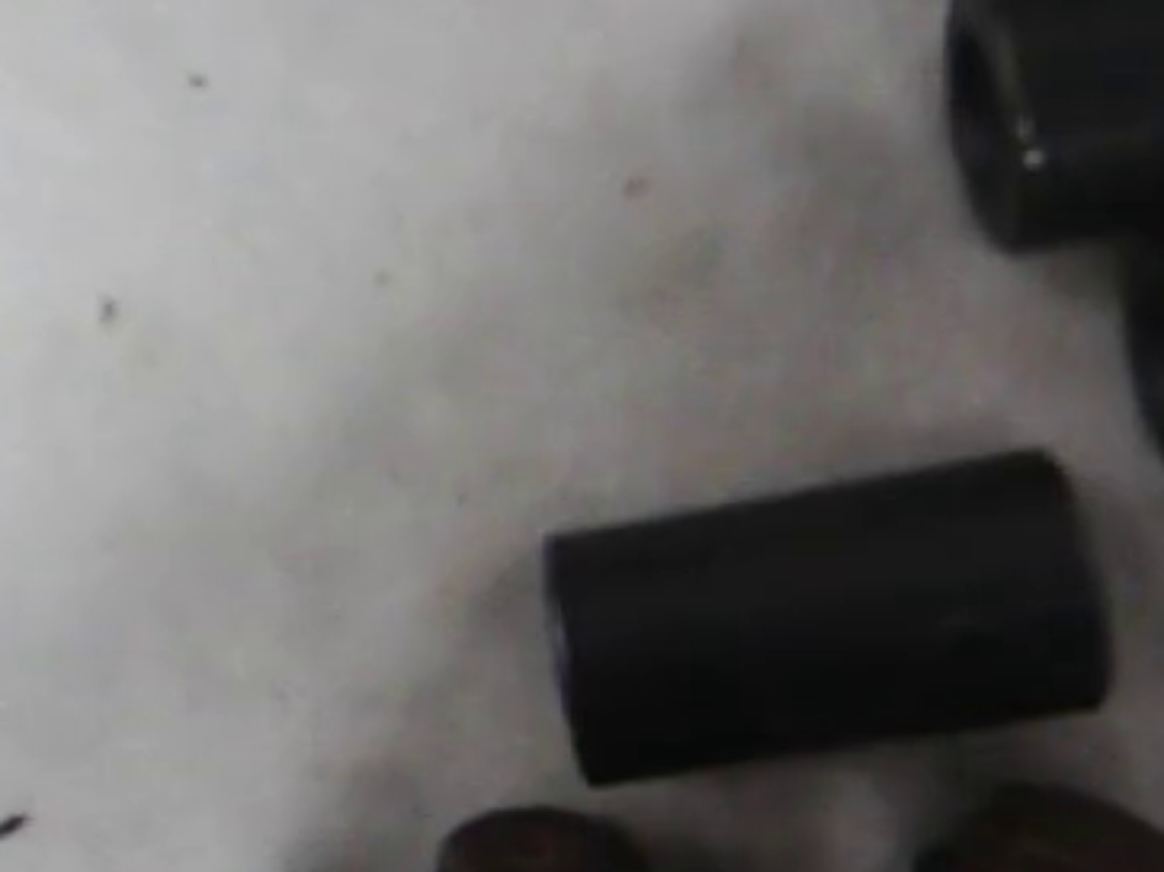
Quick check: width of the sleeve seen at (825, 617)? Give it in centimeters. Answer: 1.6cm
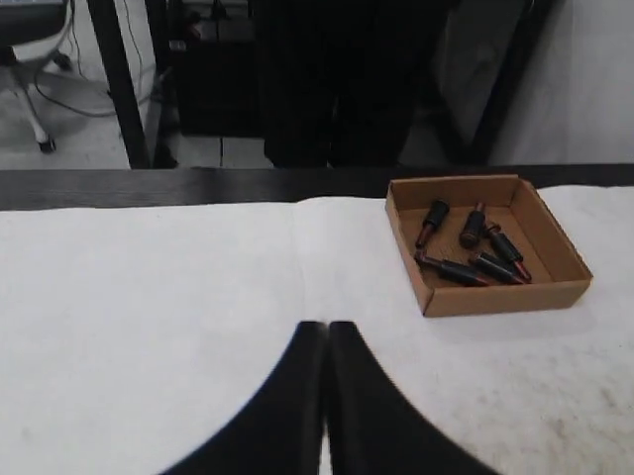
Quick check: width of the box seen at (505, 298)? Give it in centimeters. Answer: 16.8cm
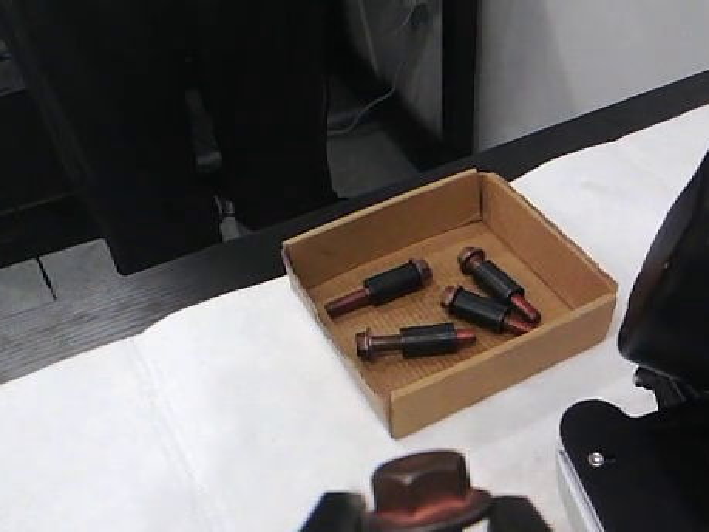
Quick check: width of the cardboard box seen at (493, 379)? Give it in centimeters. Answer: 16.5cm
